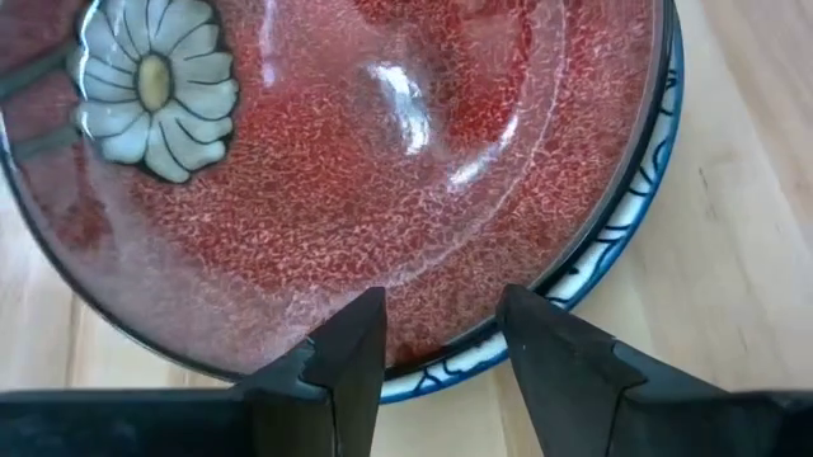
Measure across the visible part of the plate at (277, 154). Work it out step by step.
True span: about 16.8 cm
Edge pixels: (19, 198), (621, 198)
Span in pixels = 621 - 19 = 602 px
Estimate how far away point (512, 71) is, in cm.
12.5
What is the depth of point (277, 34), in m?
0.147
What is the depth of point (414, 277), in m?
0.122
